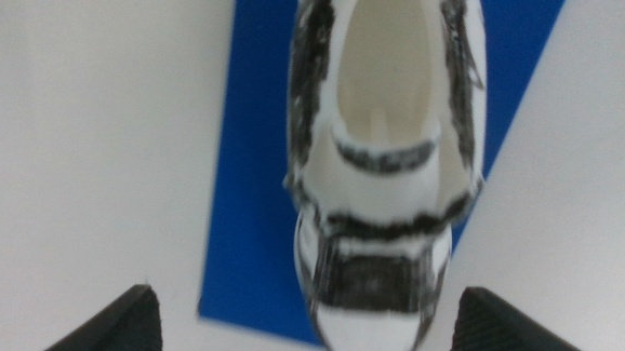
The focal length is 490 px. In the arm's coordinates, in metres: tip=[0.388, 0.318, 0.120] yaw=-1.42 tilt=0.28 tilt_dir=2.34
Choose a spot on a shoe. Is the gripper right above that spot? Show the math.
Shoe: pixel (382, 184)
Going straight down, the gripper lands at: (334, 219)
Gap right in the picture ≈ 0.013 m
Gap up in the picture ≈ 0.015 m
Picture right, in the arm's axes = (cos(yaw), sin(yaw)) = (cos(-1.42), sin(-1.42)) = (0.150, -0.989)
Picture up, in the arm's axes = (-sin(yaw), cos(yaw)) = (0.989, 0.150)
Move = gap right × picture right + gap up × picture up = 0.013 × (0.150, -0.989) + 0.015 × (0.989, 0.150) = (0.017, -0.011) m
New position = tip + move = (0.388, 0.318) + (0.017, -0.011) = (0.405, 0.307) m
Distance to move = √(0.017² + (-0.011)²) = 0.02025 m
Lined up (within 0.02 m)? 0.02025 ≥ 0.02, so no
